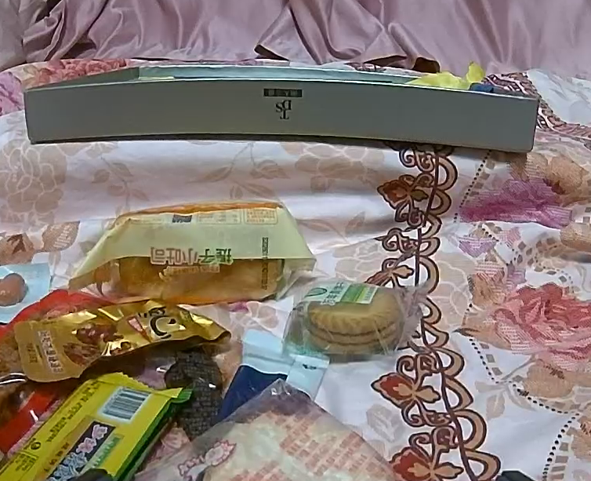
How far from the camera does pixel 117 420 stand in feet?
0.761

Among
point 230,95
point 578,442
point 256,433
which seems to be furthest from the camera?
point 230,95

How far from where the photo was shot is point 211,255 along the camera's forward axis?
32.1cm

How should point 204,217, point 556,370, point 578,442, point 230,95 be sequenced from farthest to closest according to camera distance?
1. point 230,95
2. point 204,217
3. point 556,370
4. point 578,442

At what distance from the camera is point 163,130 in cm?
37.7

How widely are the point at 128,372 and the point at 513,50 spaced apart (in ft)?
3.086

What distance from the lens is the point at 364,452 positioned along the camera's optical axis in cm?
21.0

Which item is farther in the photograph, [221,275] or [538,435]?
[221,275]

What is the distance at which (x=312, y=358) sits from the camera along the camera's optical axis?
0.290 m

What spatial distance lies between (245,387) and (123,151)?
8.09 inches

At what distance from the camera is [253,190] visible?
15.40 inches

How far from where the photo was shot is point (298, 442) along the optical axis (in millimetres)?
205

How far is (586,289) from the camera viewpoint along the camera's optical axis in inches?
14.02

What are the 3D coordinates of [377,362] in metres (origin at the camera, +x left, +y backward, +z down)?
(-0.042, -0.288, 0.061)

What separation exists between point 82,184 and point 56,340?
0.465 ft

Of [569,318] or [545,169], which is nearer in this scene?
[569,318]

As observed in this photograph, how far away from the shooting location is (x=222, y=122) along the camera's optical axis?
1.220 feet

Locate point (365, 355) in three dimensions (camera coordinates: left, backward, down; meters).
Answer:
(-0.036, -0.292, 0.058)

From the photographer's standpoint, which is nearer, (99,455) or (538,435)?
(99,455)

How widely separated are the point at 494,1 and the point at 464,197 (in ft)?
2.508

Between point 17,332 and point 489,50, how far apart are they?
94.8 cm

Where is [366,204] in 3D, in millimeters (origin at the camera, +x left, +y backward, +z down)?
(-48, -397, -25)

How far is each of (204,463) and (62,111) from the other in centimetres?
28.5
